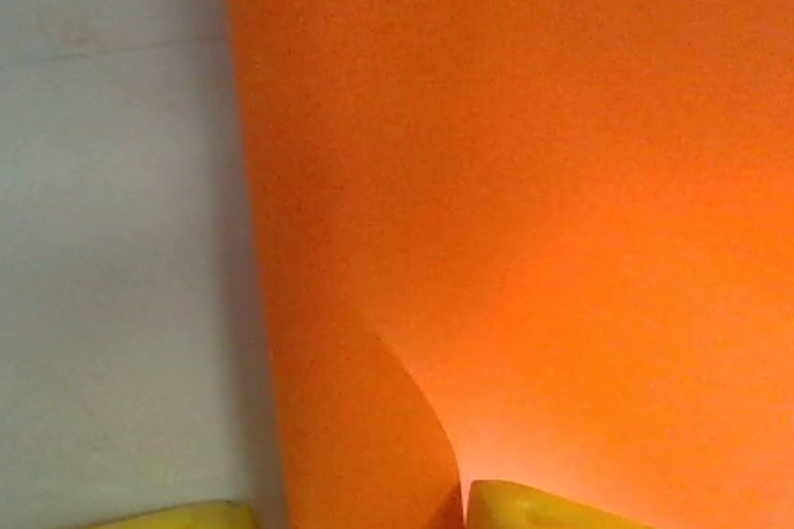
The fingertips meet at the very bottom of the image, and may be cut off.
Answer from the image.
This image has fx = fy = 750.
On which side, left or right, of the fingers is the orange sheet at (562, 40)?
right

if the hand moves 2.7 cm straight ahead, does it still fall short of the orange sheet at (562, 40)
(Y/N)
N.

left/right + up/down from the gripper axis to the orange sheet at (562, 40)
Right by 2.5 cm and up by 5.6 cm.

